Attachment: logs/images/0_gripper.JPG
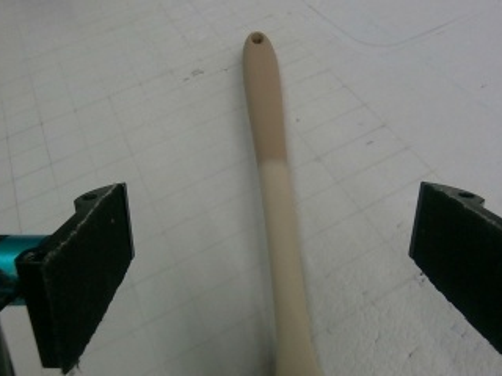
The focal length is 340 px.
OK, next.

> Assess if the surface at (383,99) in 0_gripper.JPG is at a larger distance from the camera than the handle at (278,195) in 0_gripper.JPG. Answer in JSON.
{"answer": true}
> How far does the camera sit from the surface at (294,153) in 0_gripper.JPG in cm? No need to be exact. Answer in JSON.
{"answer_cm": 20}
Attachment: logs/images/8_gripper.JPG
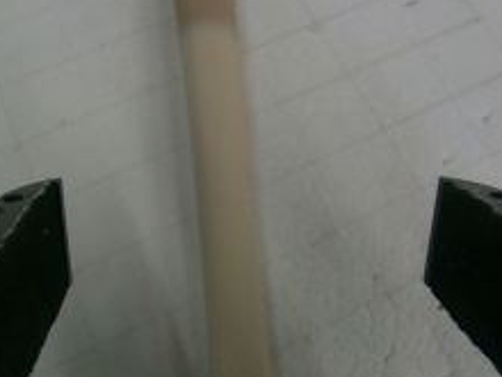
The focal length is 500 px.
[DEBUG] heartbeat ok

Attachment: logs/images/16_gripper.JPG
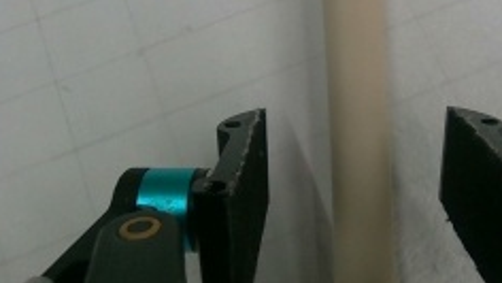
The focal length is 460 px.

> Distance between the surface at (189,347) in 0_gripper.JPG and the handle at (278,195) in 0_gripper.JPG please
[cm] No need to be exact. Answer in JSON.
{"answer_cm": 8}
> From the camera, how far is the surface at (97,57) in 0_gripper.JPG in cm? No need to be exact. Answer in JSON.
{"answer_cm": 26}
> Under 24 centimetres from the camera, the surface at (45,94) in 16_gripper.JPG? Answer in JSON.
{"answer": true}
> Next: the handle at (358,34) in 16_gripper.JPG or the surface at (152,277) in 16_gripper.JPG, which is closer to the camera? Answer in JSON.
{"answer": "surface at (152,277) in 16_gripper.JPG"}
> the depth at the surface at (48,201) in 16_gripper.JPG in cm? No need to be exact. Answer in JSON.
{"answer_cm": 12}
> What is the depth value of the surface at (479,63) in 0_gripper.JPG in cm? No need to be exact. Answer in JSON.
{"answer_cm": 23}
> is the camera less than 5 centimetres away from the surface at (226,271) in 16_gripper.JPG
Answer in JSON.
{"answer": false}
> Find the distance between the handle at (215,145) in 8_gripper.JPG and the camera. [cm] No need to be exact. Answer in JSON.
{"answer_cm": 14}
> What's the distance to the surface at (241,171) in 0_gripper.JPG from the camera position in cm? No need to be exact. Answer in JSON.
{"answer_cm": 19}
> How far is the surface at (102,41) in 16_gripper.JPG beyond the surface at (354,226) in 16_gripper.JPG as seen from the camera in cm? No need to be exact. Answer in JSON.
{"answer_cm": 3}
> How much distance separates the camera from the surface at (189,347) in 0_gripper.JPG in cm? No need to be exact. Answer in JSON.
{"answer_cm": 15}
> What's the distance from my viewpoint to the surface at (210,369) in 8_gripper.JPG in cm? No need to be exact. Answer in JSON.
{"answer_cm": 11}
